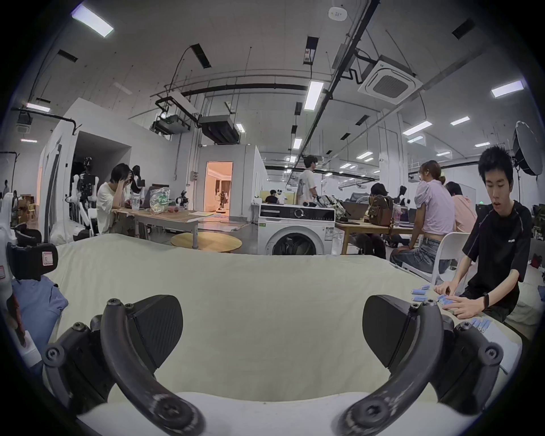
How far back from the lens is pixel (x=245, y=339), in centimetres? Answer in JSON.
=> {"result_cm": 28.0}
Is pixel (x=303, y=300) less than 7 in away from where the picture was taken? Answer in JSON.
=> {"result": false}
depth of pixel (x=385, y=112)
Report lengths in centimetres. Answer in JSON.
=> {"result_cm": 466.2}
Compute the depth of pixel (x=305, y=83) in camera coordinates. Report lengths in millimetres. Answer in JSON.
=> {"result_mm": 3733}
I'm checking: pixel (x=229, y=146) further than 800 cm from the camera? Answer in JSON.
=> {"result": false}
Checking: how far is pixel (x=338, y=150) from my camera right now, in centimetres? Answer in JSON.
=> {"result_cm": 785.0}
